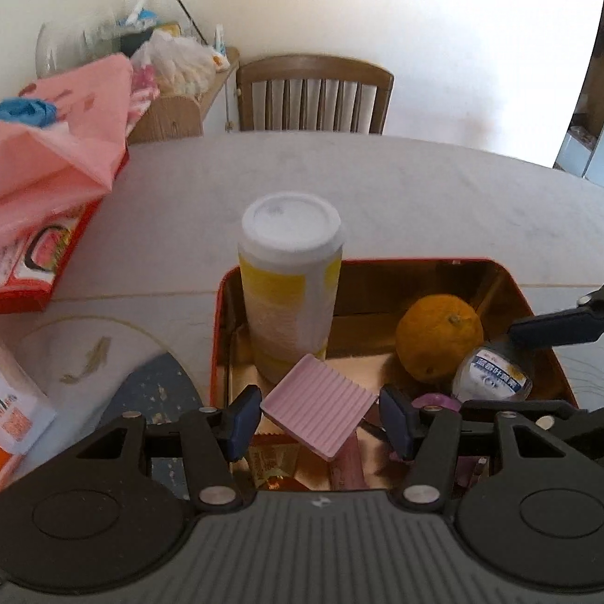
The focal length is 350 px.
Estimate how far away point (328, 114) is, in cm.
94.5
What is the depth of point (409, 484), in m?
0.062
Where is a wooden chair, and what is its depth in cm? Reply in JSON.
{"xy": [316, 69], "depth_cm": 82.1}
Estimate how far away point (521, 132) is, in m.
1.062
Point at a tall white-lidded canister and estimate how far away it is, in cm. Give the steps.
Location: (289, 298)
Endpoints: (242, 284), (336, 292)
Size in the image = √((336 − 242)² + (292 − 284)²) = 94 px
Physical size ≈ 4.1 cm
Distance from the camera = focal length × physical size / size in the image = 350 × 4.1 / 94 = 15.3 cm
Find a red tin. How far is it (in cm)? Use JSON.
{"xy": [218, 325], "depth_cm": 16.4}
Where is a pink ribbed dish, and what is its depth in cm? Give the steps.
Location: (319, 414)
Endpoints: (283, 379), (354, 430)
Size in the image = √((354 − 283)² + (430 − 379)²) = 87 px
Physical size ≈ 4.2 cm
Distance from the camera = focal length × physical size / size in the image = 350 × 4.2 / 87 = 16.9 cm
